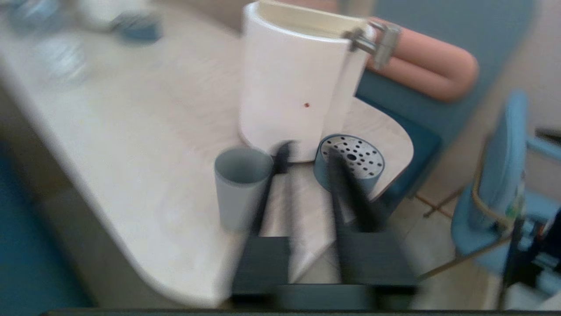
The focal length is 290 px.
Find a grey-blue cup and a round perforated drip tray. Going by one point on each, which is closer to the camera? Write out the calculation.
Grey-blue cup: at (242, 163), depth ≈ 40.1 cm
Round perforated drip tray: at (361, 154), depth ≈ 52.7 cm
Compare the depths: 40.1 < 52.7
Closer to the camera: grey-blue cup
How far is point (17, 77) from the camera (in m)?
0.64
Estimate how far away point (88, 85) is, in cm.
65.5
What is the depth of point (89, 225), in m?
1.18
